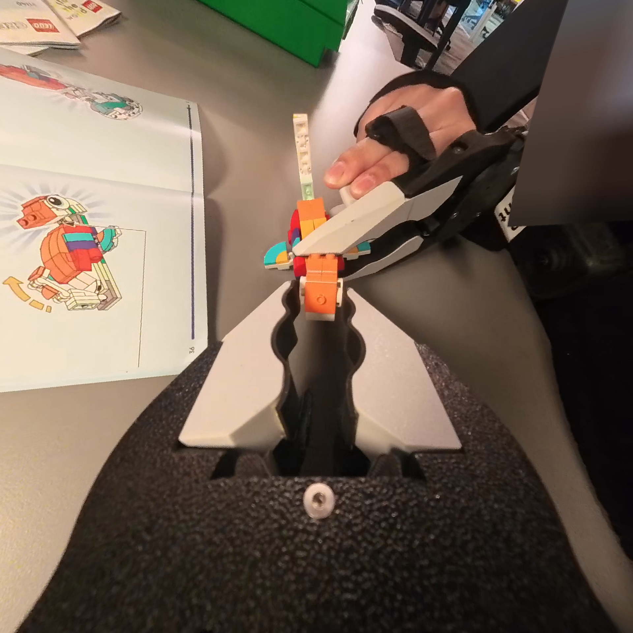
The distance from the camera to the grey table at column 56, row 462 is 11cm.
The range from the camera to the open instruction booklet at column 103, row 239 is 14cm.
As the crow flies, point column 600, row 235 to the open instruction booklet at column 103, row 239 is 27cm.
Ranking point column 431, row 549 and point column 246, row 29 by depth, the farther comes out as point column 246, row 29.
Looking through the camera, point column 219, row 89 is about 26cm away.
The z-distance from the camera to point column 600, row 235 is 15cm.
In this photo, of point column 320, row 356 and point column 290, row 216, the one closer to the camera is point column 320, row 356.
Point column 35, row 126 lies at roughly 15cm from the camera.
